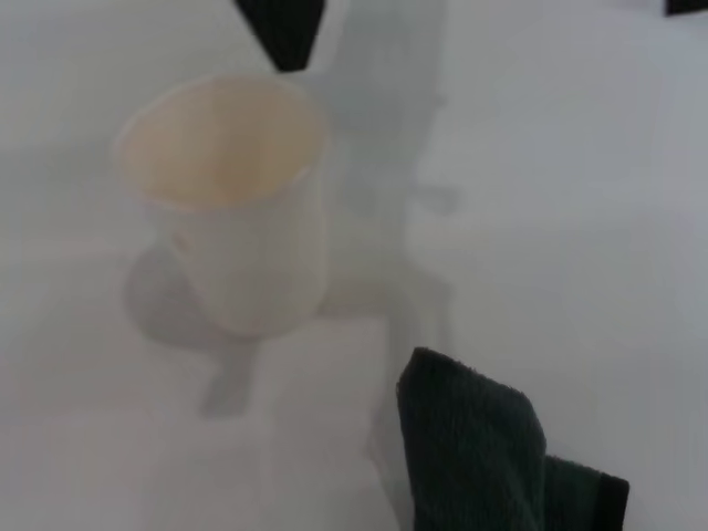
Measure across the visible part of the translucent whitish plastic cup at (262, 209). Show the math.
True size ≈ 9.9 cm
Edges: (189, 85), (318, 305)
Size in pixels = sqrt((318 - 189)^2 + (305 - 85)^2) = 255 px
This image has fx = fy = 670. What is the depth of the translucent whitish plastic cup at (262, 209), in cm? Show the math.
Distance = focal length * true size / size in pixels = 670 * 9.9 / 255 = 26.0 cm
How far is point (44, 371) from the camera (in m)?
0.270
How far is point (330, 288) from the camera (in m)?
0.285
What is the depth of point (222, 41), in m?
0.415
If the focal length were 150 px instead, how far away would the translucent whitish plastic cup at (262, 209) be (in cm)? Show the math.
Distance = focal length * true size / size in pixels = 150 * 9.9 / 255 = 5.8 cm
